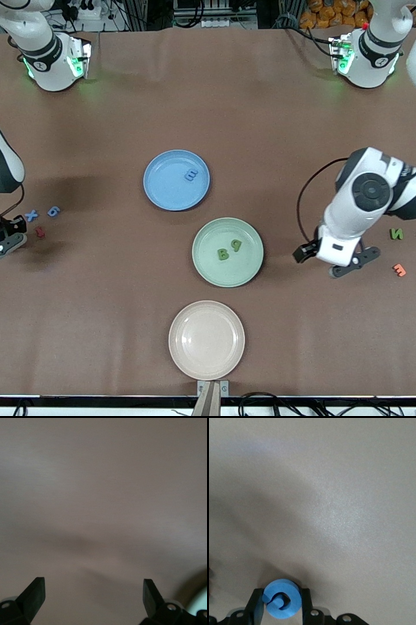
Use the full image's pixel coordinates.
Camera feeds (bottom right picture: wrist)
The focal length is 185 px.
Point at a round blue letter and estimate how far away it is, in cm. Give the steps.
Pixel: (281, 598)
Edge pixels: (274, 580), (291, 616)
Apparent span = √((291 - 274)² + (616 - 580)²) = 40 px
Actual span ≈ 3.1 cm
Distance from the camera = focal length · actual span / apparent span = 185 · 3.1 / 40 = 14.3 cm
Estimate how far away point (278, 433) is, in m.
0.134
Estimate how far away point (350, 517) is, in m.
0.146
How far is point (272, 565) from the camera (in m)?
0.150
